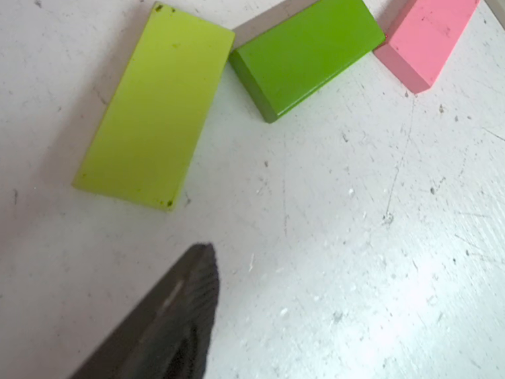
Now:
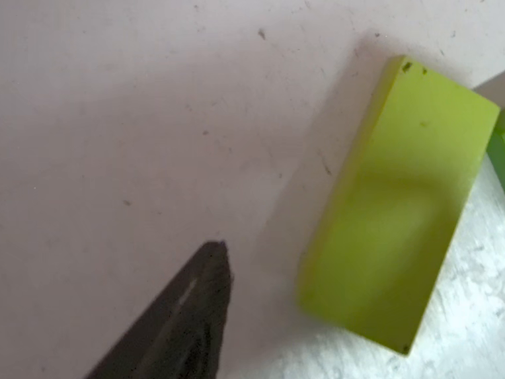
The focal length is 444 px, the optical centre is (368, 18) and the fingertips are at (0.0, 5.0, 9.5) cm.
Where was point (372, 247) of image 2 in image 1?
[135, 135]
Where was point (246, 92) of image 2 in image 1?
[25, 48]
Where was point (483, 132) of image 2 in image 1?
[223, 48]
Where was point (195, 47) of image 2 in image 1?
out of view
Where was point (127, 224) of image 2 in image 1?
out of view
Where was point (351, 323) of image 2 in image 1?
[117, 194]
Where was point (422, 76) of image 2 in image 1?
[172, 13]
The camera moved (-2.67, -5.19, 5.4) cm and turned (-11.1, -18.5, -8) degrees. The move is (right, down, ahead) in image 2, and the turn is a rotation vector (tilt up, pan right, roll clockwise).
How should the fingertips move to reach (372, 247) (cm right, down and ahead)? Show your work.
In image 1: (135, 135)
Lens distortion: small
With the camera's turn undone = (135, 135) rotated by (11.1, 18.5, 8) degrees = (293, 19)
Shift in y = 19 - 247 = -228 px
Pixels from centre = 19 - 18 = 1 px
Depth = (focal length * move down - pixels from centre * move ahead) / shift = (444 * (-5.19) - 1 * 5.4) / (-228) = (-2304.36 - 5.4) / (-228) = -2309.76 / (-228) = 10.1 cm
Right of the camera ~ 0.1 cm
Down from the camera ~ 4.9 cm
From the fingertips = (right, down, depth) - fingertips = (0.1, 4.9, 10.1) - (0.0, 5.0, 9.5) = (0.1, -0.1, 0.6) cm
Between the fingers? maybe
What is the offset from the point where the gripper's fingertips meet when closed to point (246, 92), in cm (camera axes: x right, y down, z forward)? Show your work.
In image 1: (25, 48)
Lens distortion: small
With the camera's turn undone = (25, 48) rotated by (11.1, 18.5, 8) degrees = (215, -69)
Shift in y = -69 - 92 = -161 px
Pixels from centre = -69 - 18 = -87 px
Depth = (focal length * move down - pixels from centre * move ahead) / shift = (444 * (-5.19) - (-87) * 5.4) / (-161) = (-2304.36 - (-469.8)) / (-161) = -1834.56 / (-161) = 11.4 cm
Right of the camera = (x - centre x) * depth / focal length = (246 - 368) * 11.4 / 444 = -3.1 cm
Down from the camera = (y - centre y) * depth / focal length = (92 - 18) * 11.4 / 444 = 1.9 cm
From the fingertips = (right, down, depth) - fingertips = (-3.1, 1.9, 11.4) - (0.0, 5.0, 9.5) = (-3.1, -3.1, 1.9) cm
Between the fingers? no
